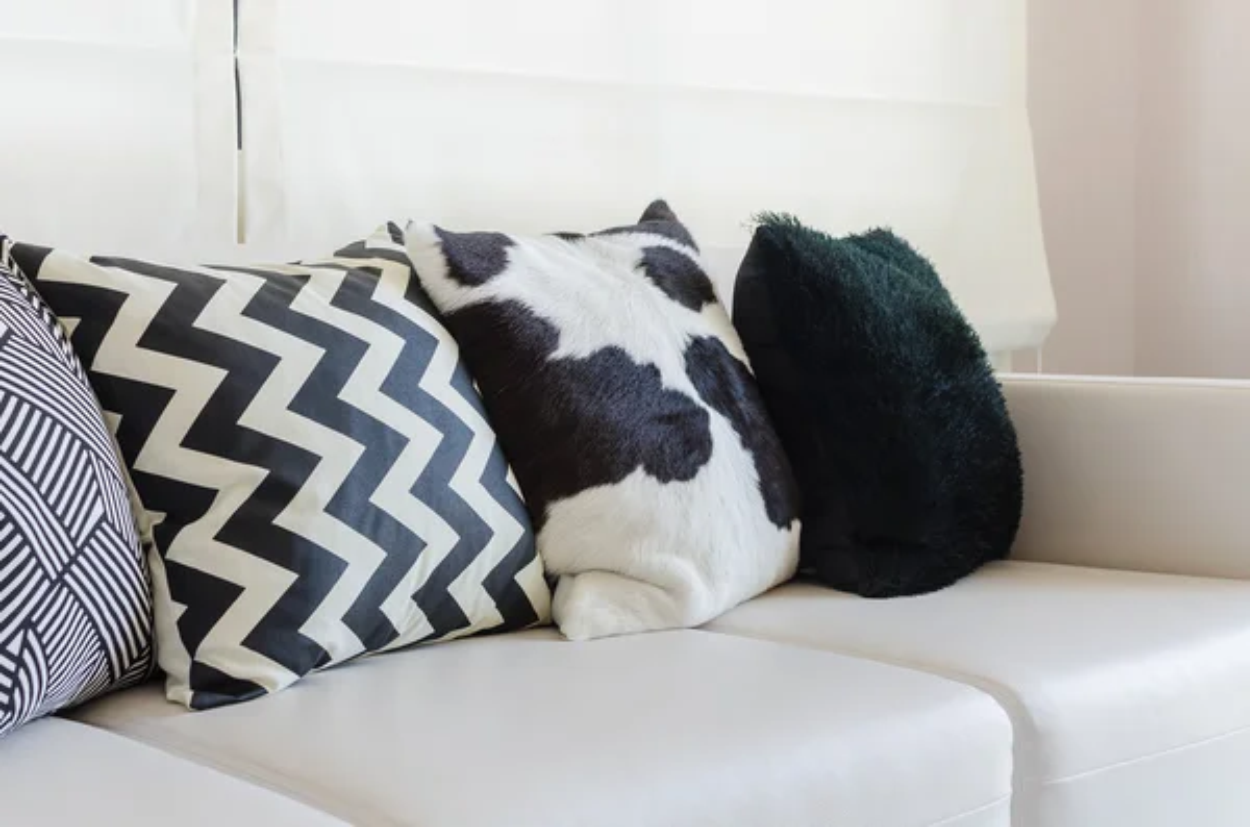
> What's the biggest dimension of the black and white chevron pillow near (301,463)? A rough figure will do.
0.5 meters
> Next, the distance between the black and white chevron pillow near (301,463) and the dark green furry pillow near (880,411).
[A] 1.4 meters [B] 0.7 meters [C] 2.9 meters
[B] 0.7 meters
> Let me know the depth of the cowhide print pillow near (619,419).
[A] 2.5 meters [B] 3.7 meters
[A] 2.5 meters
> How long is it, the dark green furry pillow near (880,411)?
[A] 0.7 meters [B] 0.4 meters
[B] 0.4 meters
> Which of the dark green furry pillow near (880,411) and the black and white chevron pillow near (301,463) is at the front, depth-wise?
[A] the black and white chevron pillow [B] the dark green furry pillow
[A] the black and white chevron pillow
> Length of the cowhide print pillow near (619,419)?
[A] 0.7 meters [B] 0.3 meters [C] 0.4 meters
[C] 0.4 meters
